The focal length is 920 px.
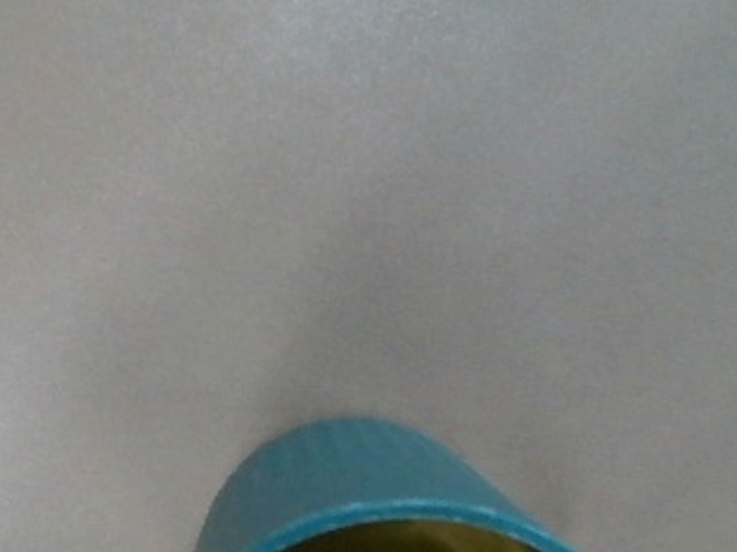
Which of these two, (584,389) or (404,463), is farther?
(584,389)

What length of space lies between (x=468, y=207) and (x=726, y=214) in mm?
62

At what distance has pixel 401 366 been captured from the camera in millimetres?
229

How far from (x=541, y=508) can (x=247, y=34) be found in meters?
0.137

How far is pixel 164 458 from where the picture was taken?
0.223m

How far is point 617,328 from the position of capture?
0.234 metres

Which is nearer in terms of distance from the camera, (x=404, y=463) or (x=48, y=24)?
(x=404, y=463)

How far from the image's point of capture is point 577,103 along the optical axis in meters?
0.233

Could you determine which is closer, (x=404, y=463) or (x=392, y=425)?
(x=404, y=463)

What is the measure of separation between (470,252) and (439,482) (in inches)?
2.95

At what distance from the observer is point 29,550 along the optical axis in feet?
0.722

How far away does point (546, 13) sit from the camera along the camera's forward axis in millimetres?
232

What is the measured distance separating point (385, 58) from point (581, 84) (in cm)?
4.8

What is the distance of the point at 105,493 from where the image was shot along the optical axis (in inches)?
8.73

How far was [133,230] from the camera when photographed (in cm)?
22.2

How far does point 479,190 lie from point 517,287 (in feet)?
0.083

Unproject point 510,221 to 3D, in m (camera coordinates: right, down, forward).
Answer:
(0.034, -0.013, 0.231)

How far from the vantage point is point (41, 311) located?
220 millimetres

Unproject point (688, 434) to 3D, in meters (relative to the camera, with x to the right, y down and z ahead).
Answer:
(0.078, 0.040, 0.235)

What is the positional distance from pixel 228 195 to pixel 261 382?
0.047 metres

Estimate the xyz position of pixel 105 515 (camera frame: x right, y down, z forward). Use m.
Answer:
(-0.066, 0.060, 0.222)
